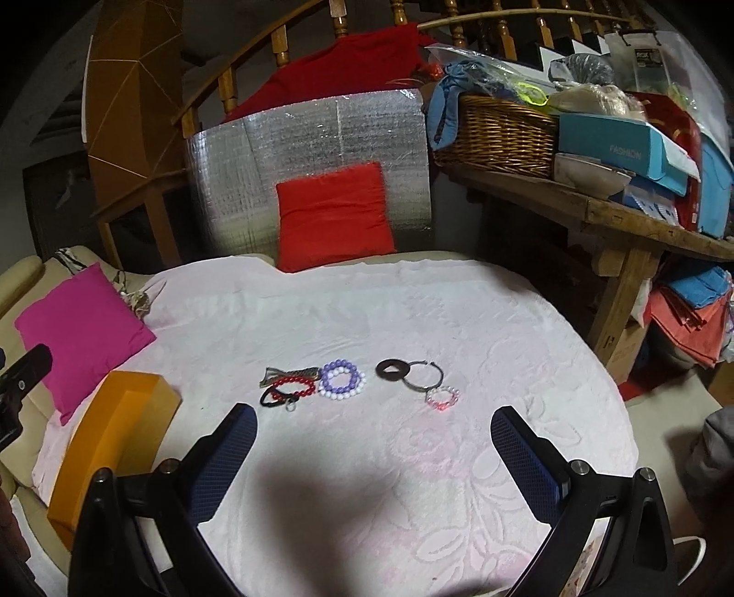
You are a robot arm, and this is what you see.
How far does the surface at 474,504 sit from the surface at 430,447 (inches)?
3.6 in
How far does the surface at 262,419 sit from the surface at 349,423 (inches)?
5.1 in
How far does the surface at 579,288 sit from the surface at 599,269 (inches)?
12.2 in
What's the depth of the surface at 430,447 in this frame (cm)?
31.1 cm
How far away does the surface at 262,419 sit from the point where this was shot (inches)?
14.5 in
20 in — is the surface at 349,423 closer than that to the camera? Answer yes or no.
yes
